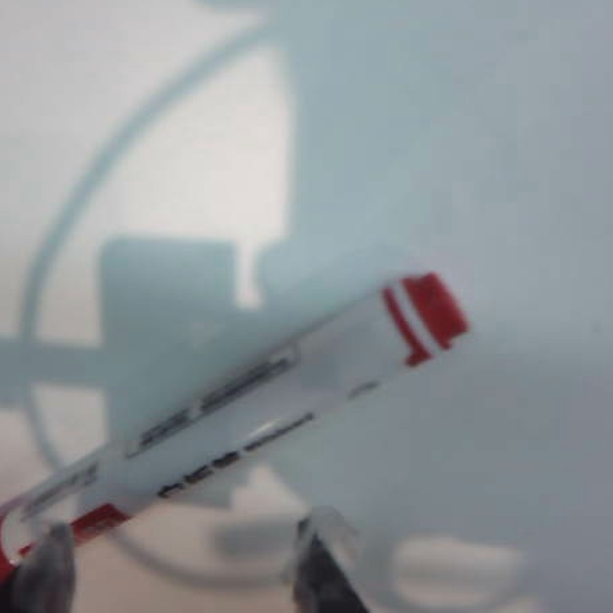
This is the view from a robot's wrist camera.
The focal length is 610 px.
What advance is still needed to bring the fingertips level with the red marker at (x=188, y=440)? (in cm) Just the number.
2.7
